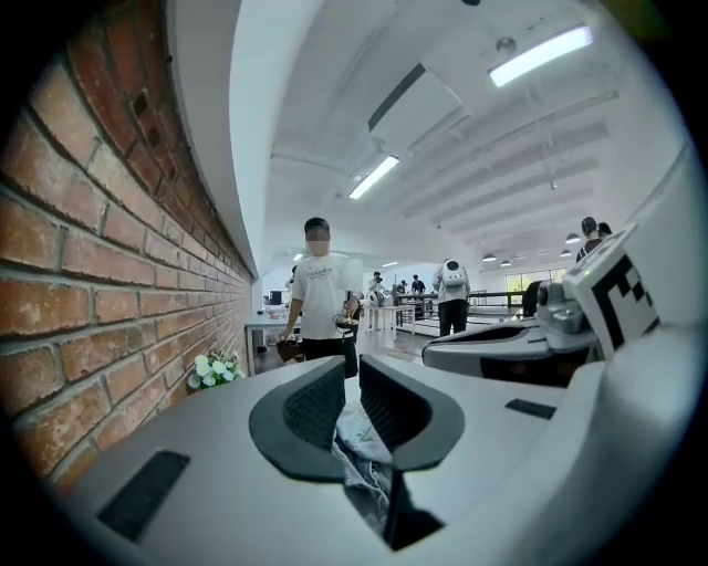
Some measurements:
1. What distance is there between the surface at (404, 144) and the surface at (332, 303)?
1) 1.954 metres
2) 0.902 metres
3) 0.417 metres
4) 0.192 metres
1
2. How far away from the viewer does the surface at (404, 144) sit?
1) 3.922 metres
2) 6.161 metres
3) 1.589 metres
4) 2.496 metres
3
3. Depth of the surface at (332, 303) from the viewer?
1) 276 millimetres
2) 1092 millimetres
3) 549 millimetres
2
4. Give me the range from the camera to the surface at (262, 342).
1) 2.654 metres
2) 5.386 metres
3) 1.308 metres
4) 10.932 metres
1
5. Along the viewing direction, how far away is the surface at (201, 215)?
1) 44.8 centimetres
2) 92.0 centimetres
1
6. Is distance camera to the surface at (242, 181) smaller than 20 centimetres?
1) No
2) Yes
1
